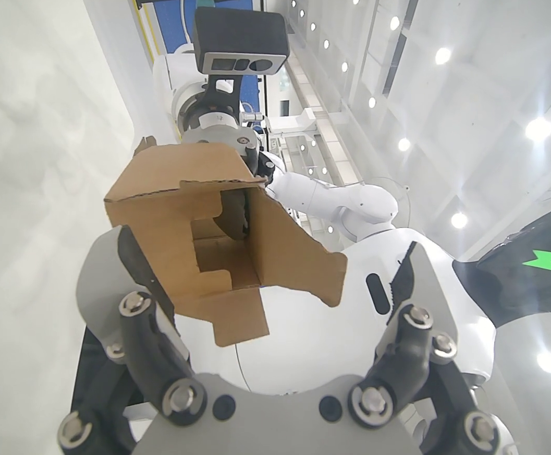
Could you tell me how far apart point column 414, row 90 and the carton at column 180, row 213 really are? Roughly is fine.

approx 5.8 m

how far point column 531, row 251 from point column 507, row 387
Roughly is fine.

Around 4.7 m.

delta depth point column 507, row 387 vs the carton at column 180, row 213? Roughly is fine.

That's about 3.1 m.

What is the depth value of point column 424, row 101? Roughly is fine.

About 4.4 m from the camera.

What distance is point column 531, row 251 from the camera at? Roughly is fine.

That's 0.4 m.

Distance to point column 414, row 90 exceeds distance to point column 522, row 95 by how much? Roughly is fine.

That's about 1.4 m.

Distance from point column 465, row 176 to point column 522, row 95? Roughly is fine.

1.3 m

